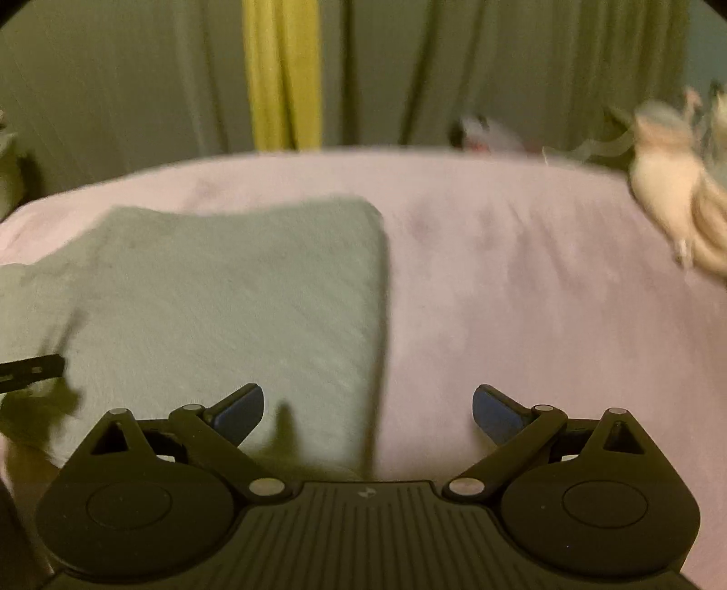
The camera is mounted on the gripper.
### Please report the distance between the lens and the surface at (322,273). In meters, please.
About 0.246 m.

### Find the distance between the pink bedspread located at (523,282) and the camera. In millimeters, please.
It's about 296 mm away.

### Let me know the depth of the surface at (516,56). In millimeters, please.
Roughly 788 mm from the viewpoint.

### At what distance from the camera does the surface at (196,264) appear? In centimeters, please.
About 25.5 cm from the camera.

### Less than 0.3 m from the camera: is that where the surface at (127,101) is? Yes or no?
No.

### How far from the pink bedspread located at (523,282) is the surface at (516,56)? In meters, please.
Close to 1.006 m.

